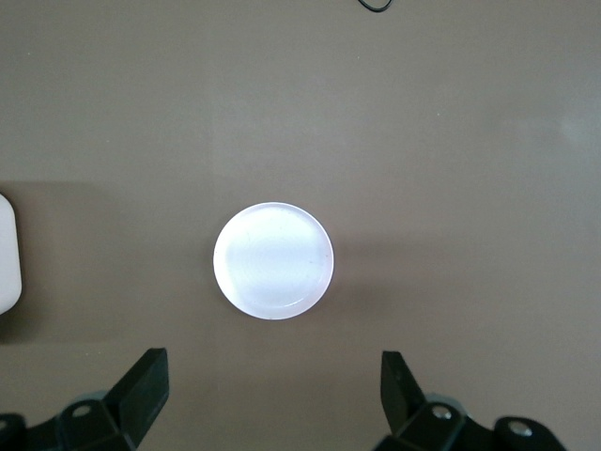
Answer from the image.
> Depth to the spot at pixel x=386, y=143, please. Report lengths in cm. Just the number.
56.2
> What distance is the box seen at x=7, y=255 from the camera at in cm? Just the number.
53.2
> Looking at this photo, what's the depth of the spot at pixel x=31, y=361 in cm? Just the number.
58.8
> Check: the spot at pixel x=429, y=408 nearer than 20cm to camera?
Yes.
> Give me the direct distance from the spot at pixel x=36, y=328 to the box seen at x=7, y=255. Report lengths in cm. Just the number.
13.2
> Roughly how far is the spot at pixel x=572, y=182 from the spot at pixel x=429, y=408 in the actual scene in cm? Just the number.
62.5
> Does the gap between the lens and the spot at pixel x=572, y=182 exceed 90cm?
No.
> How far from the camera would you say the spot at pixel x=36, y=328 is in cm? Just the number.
58.2
